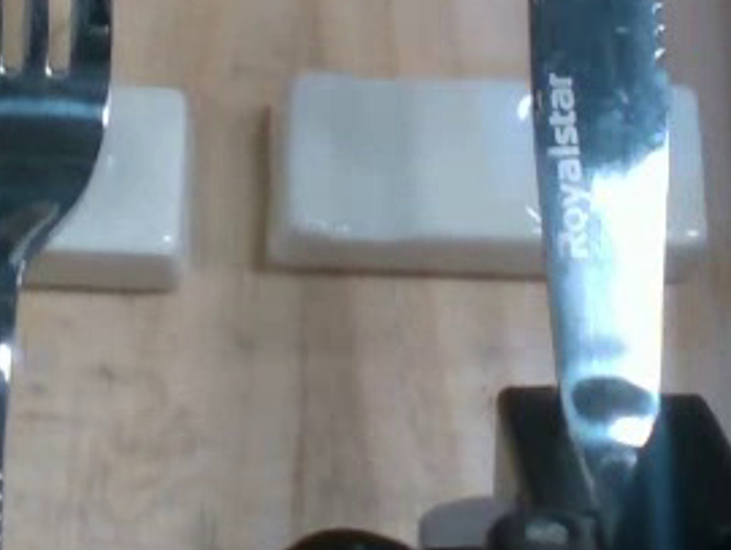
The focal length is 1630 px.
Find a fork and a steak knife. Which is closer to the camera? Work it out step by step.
Fork: pixel (4, 155), depth ≈ 26.9 cm
Steak knife: pixel (591, 85), depth ≈ 18.1 cm
Depths: 18.1 < 26.9
Answer: steak knife
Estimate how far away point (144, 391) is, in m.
0.279
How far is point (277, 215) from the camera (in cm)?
28.1
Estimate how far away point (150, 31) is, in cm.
30.3
